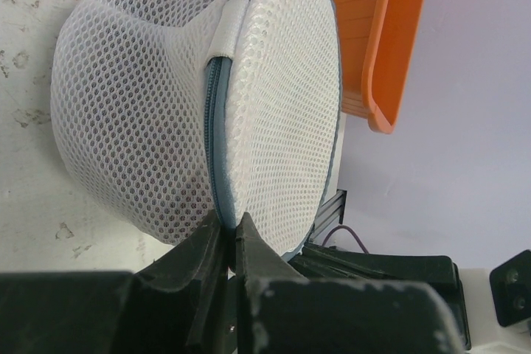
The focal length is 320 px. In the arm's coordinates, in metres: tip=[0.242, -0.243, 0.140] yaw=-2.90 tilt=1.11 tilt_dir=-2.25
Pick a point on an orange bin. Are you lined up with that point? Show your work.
Orange bin: pixel (377, 22)
Where the gripper would land if it went straight down: (74, 173)
Error right in the image ≈ 0.337 m
Error up in the image ≈ 0.128 m
Image right, in the arm's axes = (cos(yaw), sin(yaw)) = (cos(-2.90), sin(-2.90)) = (-0.971, -0.239)
Image up, in the arm's axes = (-sin(yaw), cos(yaw)) = (0.239, -0.971)
Move = error right · image right + error up · image up = 0.337 · (-0.971, -0.239) + 0.128 · (0.239, -0.971) = (-0.297, -0.205) m
New position = tip + move = (0.242, -0.243) + (-0.297, -0.205) = (-0.055, -0.448) m
Length of the move = √((-0.297)² + (-0.205)²) = 0.361 m
Lined up (within 0.02 m)? 0.361 ≥ 0.02, so no
